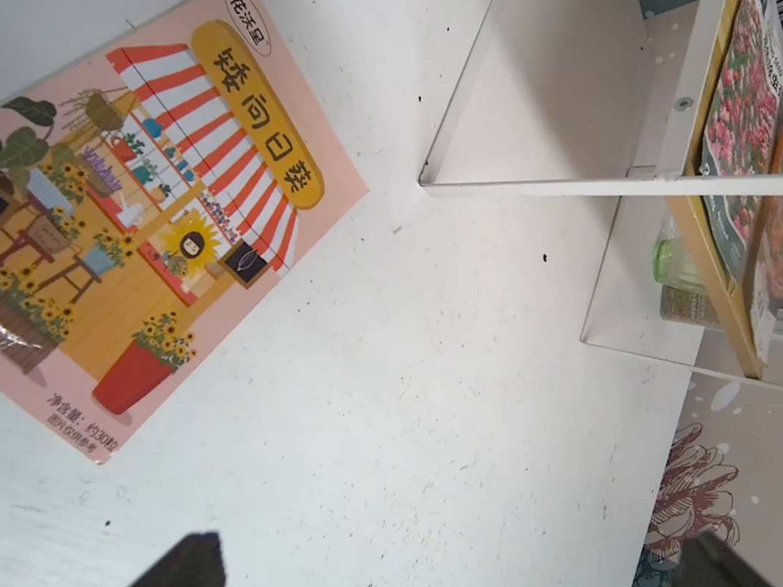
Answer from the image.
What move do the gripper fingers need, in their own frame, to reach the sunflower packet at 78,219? Left 14.1cm, up 1.9cm, forward 11.4cm.
